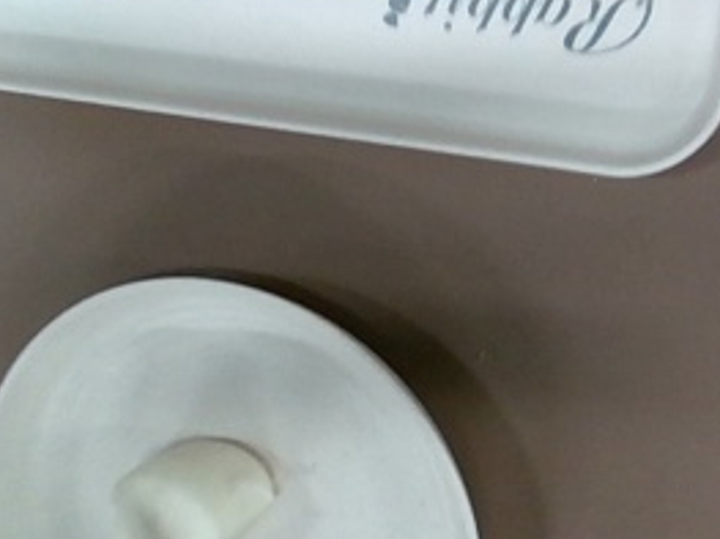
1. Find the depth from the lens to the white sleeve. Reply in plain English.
I can't answer that: there isn't a white sleeve in the photo.
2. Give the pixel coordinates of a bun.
x=198, y=510
